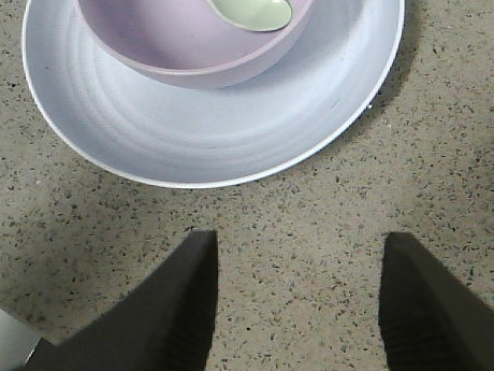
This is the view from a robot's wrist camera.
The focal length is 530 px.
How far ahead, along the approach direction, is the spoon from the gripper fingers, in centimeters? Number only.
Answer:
23.1
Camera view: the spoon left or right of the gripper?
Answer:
left
